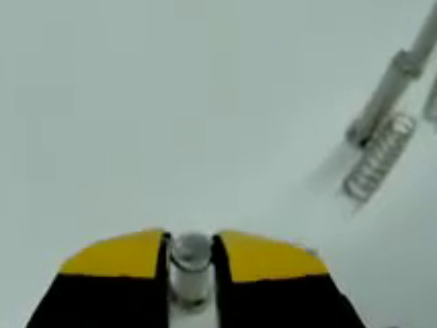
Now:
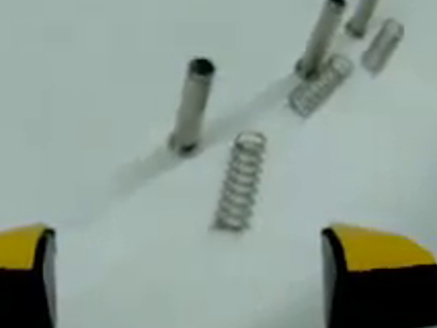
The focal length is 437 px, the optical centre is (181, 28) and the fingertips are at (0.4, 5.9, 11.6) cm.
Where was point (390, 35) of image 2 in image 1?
out of view
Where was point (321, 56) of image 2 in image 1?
[379, 119]
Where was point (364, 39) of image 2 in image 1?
[424, 76]
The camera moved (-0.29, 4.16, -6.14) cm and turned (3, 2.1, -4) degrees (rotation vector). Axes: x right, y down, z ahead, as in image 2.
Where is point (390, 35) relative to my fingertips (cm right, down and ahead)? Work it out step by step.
Match in image 1: out of view, so can't triangulate
Depth ≈ 28.8 cm
Right of the camera ≈ 15.1 cm
Down from the camera ≈ 0.5 cm
From the fingertips = (right, down, depth) − fingertips = (15.1, 0.5, 28.8) − (0.4, 5.9, 11.6) = (14.7, -5.4, 17.2) cm
Between the fingers? no
